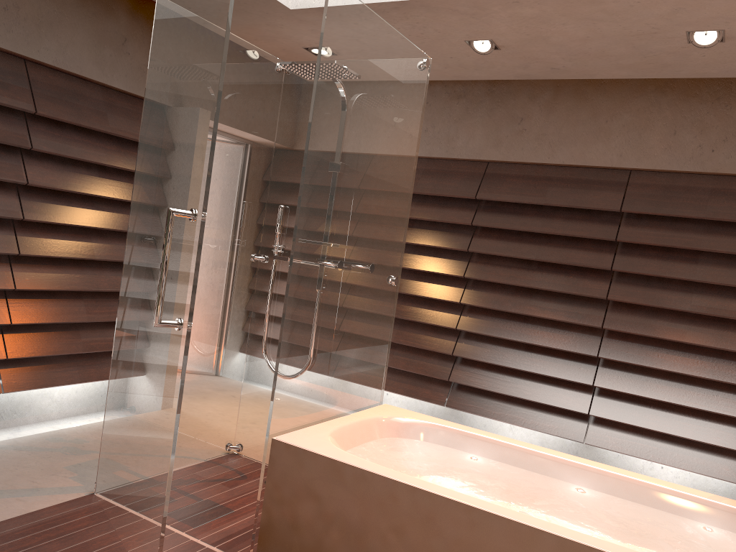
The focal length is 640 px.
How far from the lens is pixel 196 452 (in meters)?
3.35

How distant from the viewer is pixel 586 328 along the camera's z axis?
13.9ft

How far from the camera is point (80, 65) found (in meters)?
3.65

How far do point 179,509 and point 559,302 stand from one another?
107 inches

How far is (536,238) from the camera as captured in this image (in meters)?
4.40

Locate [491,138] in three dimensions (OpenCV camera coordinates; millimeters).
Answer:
(886, -989, 4581)

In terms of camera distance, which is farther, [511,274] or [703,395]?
[511,274]

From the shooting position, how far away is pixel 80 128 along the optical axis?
373 centimetres

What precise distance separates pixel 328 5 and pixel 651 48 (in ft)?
6.41

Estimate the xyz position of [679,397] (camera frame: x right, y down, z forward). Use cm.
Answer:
(190, 74, 388)

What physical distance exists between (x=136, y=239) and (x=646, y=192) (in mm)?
3099

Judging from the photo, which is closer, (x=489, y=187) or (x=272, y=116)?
(x=272, y=116)

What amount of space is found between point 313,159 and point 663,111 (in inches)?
107

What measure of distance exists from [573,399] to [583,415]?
5.2 inches

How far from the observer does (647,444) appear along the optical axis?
398cm

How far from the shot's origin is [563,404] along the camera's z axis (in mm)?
4207

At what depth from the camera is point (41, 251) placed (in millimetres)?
3525

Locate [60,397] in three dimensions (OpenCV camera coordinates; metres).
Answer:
(-1.91, 0.75, 3.95)

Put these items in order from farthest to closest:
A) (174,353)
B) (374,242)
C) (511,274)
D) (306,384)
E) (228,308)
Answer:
(511,274) → (228,308) → (374,242) → (306,384) → (174,353)

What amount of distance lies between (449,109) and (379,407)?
8.47 ft

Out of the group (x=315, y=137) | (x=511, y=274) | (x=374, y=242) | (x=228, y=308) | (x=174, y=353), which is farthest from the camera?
(x=511, y=274)

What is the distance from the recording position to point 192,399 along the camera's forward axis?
327cm

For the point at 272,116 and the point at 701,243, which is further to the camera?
the point at 701,243
